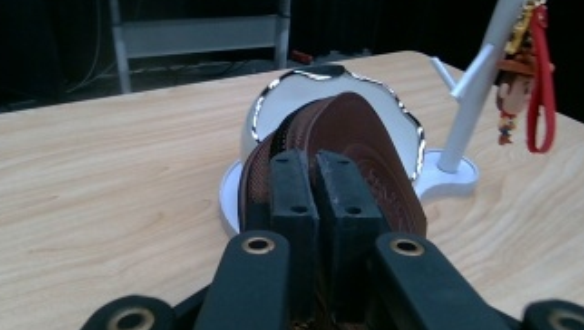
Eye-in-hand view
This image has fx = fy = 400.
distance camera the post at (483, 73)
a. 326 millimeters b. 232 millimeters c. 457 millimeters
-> a
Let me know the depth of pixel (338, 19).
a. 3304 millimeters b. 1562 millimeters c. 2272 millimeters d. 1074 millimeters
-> c
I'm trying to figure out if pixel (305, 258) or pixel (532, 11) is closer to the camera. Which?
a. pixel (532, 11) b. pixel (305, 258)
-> b
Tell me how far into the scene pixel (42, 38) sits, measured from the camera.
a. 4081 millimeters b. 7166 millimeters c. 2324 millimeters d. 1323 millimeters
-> d
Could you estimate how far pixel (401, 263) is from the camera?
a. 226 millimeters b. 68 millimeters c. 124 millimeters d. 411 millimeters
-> b
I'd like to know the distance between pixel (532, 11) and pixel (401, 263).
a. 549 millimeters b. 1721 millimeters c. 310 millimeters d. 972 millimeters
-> c
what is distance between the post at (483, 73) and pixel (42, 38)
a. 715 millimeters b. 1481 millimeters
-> b
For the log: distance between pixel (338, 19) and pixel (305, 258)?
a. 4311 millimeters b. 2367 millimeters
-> b
